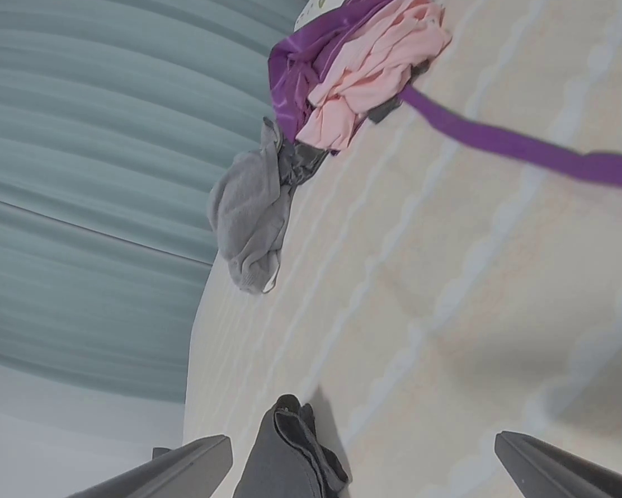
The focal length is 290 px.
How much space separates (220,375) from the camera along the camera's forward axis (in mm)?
609

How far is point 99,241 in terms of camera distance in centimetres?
157.8

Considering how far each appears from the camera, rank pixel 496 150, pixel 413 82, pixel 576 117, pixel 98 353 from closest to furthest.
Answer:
pixel 576 117 < pixel 496 150 < pixel 413 82 < pixel 98 353

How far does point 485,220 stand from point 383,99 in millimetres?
198

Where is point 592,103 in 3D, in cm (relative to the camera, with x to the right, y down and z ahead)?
(13.5, -8.1, 9.9)

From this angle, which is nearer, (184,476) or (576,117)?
(184,476)

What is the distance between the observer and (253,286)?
0.44 meters

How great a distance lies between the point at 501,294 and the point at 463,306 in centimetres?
2.3

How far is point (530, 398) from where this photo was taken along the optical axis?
8.8cm

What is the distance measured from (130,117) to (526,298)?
1725 mm

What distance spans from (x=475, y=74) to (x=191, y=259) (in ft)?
5.94

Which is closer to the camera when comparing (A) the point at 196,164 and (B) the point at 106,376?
(A) the point at 196,164

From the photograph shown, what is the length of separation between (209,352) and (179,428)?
6.806 feet

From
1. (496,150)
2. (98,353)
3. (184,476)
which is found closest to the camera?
(184,476)

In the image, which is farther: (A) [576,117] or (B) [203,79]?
(B) [203,79]

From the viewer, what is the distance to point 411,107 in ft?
0.84

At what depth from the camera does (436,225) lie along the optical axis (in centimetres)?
17.8

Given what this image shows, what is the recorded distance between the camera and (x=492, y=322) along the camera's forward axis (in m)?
0.12

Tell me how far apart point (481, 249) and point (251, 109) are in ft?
5.00

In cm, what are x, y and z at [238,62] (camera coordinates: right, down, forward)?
(-36.9, -90.0, 130.9)

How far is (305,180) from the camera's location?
0.46 meters

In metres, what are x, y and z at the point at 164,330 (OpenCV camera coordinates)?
(-1.081, 0.559, 1.976)

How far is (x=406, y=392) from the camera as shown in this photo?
0.494ft
